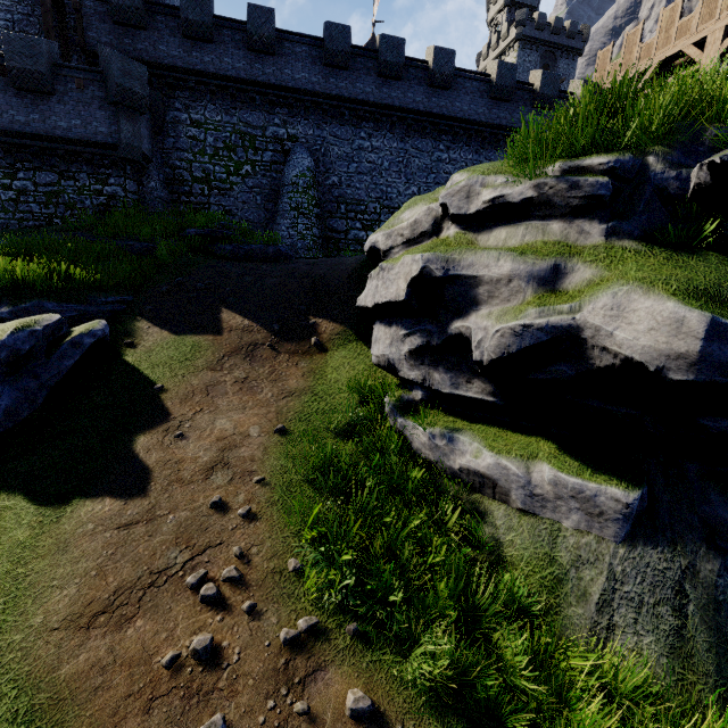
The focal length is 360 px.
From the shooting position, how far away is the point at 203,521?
19.5 feet

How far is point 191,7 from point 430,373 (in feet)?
72.2

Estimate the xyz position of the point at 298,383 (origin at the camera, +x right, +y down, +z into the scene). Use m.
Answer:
(-1.78, 0.54, 9.88)

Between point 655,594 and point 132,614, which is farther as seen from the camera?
point 655,594

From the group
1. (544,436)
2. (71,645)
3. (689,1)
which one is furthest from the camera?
(689,1)

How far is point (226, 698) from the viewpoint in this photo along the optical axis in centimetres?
412

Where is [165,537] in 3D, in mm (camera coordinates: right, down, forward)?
(-3057, 2671, 5605)

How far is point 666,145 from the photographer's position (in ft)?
18.2

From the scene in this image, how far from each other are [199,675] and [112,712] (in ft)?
2.80

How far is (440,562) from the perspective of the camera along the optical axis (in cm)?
557

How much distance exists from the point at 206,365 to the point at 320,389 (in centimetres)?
313

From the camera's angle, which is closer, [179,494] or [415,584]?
[415,584]

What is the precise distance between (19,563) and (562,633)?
25.2 ft

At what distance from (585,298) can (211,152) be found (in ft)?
70.0

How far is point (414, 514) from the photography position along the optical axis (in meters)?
6.29

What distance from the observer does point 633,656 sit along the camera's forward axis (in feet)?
16.1

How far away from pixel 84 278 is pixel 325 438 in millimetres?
9379

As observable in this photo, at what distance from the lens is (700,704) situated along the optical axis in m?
4.52

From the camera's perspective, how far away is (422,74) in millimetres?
20797

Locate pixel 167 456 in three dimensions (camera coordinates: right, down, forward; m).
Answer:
(-3.75, 1.77, 6.96)

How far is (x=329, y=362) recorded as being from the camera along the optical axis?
10.9 metres

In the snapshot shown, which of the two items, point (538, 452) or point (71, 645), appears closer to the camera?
point (71, 645)

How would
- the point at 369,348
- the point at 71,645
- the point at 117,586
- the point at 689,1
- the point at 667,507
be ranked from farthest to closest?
the point at 689,1 > the point at 369,348 > the point at 667,507 > the point at 117,586 > the point at 71,645
